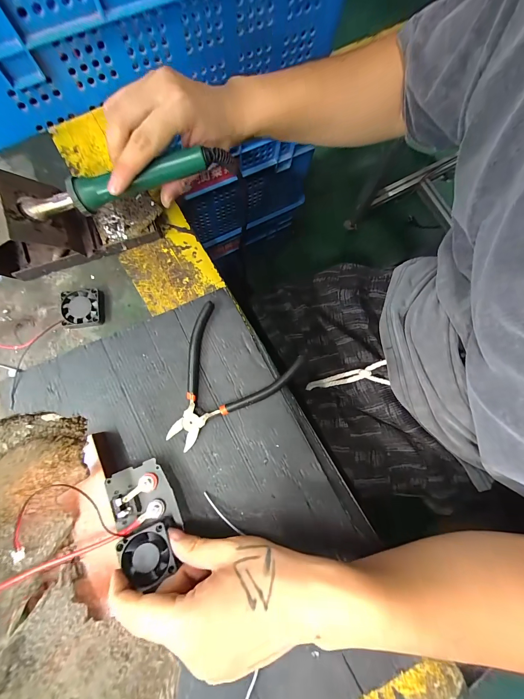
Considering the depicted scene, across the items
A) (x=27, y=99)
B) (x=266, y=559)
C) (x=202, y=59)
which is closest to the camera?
(x=266, y=559)

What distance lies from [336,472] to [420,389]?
156 millimetres

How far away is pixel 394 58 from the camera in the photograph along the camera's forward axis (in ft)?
0.951

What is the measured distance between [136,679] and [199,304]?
0.304 metres

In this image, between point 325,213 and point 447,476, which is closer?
point 447,476

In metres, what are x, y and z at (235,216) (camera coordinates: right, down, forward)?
(-0.071, -0.359, 0.747)

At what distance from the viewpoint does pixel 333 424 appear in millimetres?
383

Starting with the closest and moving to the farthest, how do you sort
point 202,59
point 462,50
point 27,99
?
1. point 462,50
2. point 27,99
3. point 202,59

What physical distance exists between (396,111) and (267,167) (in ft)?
1.131

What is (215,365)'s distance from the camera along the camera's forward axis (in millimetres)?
303

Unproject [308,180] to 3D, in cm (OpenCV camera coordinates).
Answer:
(12.6, -45.8, 75.3)

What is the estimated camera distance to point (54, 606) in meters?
0.226

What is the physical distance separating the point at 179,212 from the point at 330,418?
33.2 centimetres

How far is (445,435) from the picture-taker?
35.3cm

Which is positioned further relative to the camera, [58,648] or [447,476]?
[447,476]

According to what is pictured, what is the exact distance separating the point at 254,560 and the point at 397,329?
312mm

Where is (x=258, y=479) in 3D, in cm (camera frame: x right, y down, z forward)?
(-0.4, 13.3, 28.2)

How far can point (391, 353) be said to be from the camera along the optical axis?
373 mm

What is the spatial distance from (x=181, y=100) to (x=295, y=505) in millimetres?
377

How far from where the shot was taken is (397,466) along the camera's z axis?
0.361 metres

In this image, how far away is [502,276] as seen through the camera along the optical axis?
0.224 metres

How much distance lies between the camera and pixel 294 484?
0.284 m
